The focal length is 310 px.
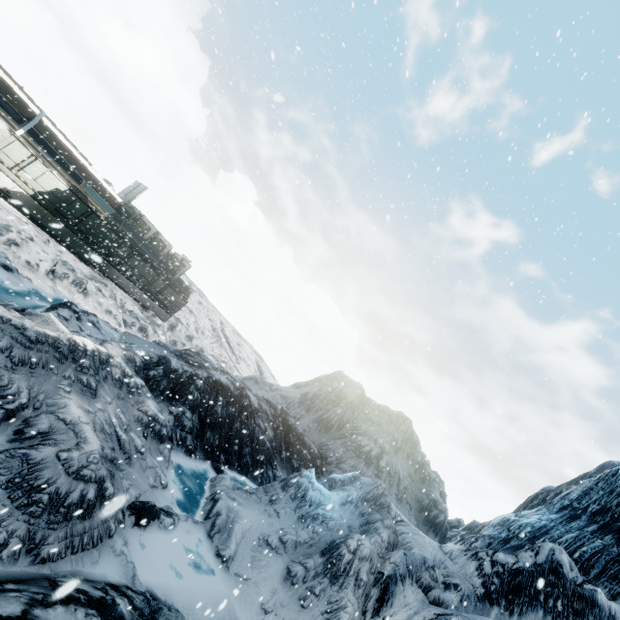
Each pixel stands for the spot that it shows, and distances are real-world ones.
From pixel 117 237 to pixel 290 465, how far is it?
64.9ft

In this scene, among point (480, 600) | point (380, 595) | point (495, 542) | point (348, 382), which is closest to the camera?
point (380, 595)

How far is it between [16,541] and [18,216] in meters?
18.6

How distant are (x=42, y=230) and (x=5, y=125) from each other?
5366mm

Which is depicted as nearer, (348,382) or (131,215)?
(131,215)

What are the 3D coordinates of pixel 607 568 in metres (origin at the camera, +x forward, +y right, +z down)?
(13.32, 12.80, 11.09)

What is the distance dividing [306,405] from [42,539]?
3009 cm

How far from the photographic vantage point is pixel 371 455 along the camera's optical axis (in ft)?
90.9

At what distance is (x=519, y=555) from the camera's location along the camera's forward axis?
1112cm

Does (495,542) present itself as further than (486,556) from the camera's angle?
Yes

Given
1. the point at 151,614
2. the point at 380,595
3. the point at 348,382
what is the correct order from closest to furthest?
1. the point at 151,614
2. the point at 380,595
3. the point at 348,382

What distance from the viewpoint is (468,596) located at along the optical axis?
9.92 m

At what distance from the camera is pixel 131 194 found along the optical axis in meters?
26.4

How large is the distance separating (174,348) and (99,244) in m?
9.10

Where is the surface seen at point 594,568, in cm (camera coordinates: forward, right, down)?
(1344, 1232, 1119)

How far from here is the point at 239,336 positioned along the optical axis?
65.1m

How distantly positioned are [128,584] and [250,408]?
44.1 feet

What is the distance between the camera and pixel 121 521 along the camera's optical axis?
682 cm

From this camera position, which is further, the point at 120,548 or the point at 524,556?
the point at 524,556

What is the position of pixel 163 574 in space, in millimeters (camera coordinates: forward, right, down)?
(7012, -3320, 5993)

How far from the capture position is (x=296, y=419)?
1282 inches

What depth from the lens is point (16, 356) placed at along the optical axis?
6836 mm

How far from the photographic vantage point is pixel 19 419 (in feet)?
20.4
